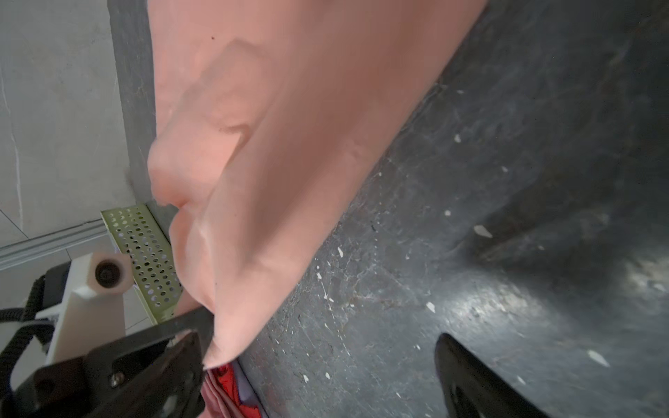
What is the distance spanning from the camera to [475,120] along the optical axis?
0.088 meters

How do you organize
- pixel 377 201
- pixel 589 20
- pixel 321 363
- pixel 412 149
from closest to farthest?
pixel 589 20 < pixel 412 149 < pixel 377 201 < pixel 321 363

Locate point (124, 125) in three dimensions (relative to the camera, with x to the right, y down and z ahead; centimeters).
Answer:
(-37.4, -15.2, 45.1)

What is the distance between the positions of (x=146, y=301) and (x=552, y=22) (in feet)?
1.874

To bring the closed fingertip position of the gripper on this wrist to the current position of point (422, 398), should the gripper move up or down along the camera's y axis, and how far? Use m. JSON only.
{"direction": "down", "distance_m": 0.065}

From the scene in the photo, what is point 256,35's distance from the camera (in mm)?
133

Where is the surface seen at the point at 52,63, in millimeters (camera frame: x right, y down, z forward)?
(-394, -204, 345)

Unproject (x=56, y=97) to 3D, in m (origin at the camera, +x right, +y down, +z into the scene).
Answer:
(-0.428, -0.173, 0.381)

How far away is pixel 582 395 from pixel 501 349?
0.087 feet

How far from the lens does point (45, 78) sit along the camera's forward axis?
0.354 meters

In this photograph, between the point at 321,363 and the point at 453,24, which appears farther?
the point at 321,363

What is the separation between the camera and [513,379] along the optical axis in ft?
0.361

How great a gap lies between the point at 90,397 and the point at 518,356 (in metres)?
0.222

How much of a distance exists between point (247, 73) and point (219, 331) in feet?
0.480

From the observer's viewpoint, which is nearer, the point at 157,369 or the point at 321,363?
the point at 157,369

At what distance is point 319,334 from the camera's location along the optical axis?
0.215m

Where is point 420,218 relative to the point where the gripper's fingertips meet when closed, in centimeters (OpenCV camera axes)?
(5.1, -4.6, 2.1)

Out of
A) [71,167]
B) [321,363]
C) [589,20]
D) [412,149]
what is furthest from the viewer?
[71,167]

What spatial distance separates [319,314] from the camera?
20.4 cm

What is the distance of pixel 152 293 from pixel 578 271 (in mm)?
561

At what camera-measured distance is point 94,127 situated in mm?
456

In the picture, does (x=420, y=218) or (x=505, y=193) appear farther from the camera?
(x=420, y=218)

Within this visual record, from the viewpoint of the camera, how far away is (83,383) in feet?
0.420

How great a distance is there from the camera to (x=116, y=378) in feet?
0.433

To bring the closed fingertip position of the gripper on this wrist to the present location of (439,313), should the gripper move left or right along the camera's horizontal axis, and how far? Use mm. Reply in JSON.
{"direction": "right", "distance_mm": 65}

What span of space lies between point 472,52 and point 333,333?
0.195 meters

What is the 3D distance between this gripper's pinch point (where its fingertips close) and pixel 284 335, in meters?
0.196
